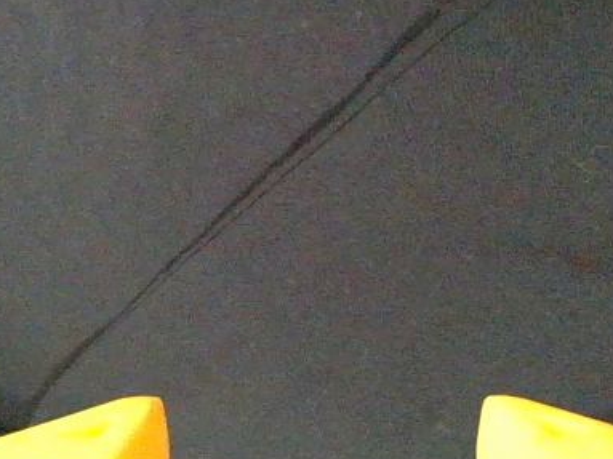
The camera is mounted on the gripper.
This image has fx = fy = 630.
**the depth at point <242, 125>?
1: 122 millimeters
2: 211 millimeters
3: 71 millimeters**
2

**What distance separates point <455, 31> from the camera?
1: 263 millimeters
2: 161 millimeters**
2

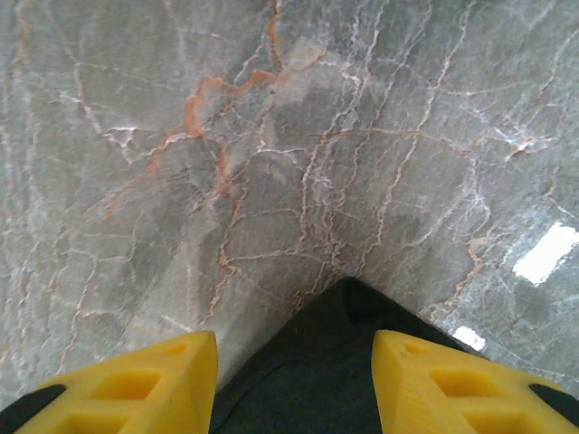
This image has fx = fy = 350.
**the depth at point <327, 324>?
1: 47 millimeters
2: 22 millimeters
3: 100 millimeters
4: 212 millimeters**
3

**What distance separates point <521, 64> from the camera?
1: 256 millimeters
2: 146 millimeters
3: 48 millimeters
4: 83 millimeters**
4

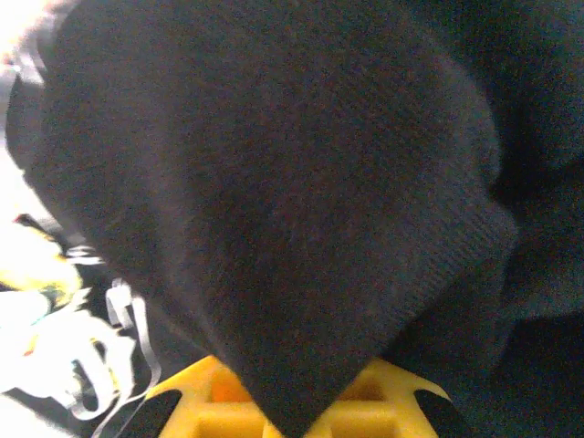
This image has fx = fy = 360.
**the depth at point <325, 156>?
1: 54 millimeters
2: 105 millimeters
3: 204 millimeters**
1

**What distance separates point <117, 225> from the camera?
1: 128 millimeters
2: 67 millimeters**
2

